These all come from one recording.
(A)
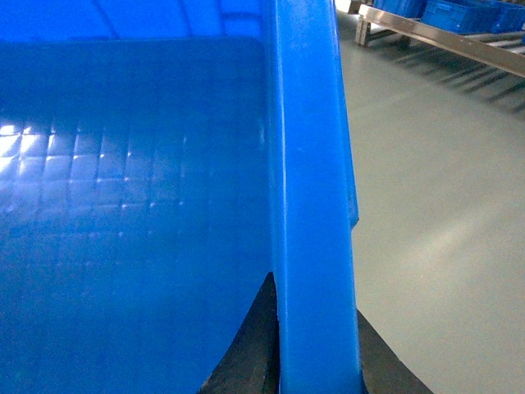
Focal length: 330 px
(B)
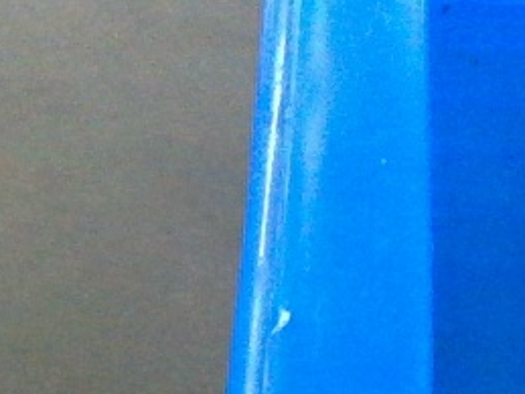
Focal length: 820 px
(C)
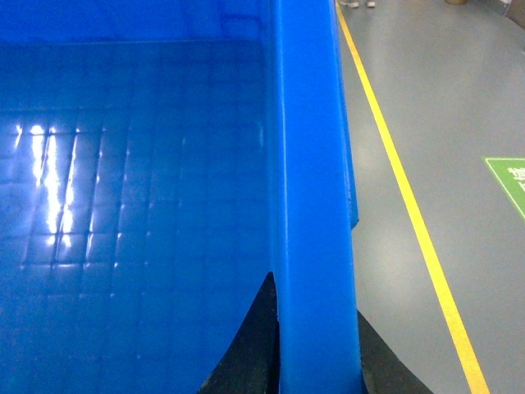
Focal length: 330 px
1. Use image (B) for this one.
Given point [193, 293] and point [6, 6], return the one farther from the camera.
point [6, 6]
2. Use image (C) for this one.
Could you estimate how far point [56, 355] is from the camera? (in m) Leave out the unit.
0.212
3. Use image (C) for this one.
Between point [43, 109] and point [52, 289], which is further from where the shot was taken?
point [43, 109]
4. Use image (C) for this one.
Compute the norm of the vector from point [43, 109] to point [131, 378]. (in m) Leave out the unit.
0.223
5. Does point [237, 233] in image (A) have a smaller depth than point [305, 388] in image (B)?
no
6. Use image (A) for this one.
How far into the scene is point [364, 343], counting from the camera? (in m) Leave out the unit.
0.065
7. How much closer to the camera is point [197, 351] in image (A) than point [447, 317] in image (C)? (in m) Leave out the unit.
0.985
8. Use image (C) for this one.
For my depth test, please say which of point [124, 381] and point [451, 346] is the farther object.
point [451, 346]
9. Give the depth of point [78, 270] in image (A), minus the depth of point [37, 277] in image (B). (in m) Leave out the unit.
-0.371
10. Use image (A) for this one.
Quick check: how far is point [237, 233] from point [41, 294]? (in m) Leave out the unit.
0.142
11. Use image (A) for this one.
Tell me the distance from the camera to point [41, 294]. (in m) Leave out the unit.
0.223
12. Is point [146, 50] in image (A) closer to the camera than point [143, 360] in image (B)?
yes
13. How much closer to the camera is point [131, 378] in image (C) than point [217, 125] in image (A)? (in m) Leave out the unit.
0.051
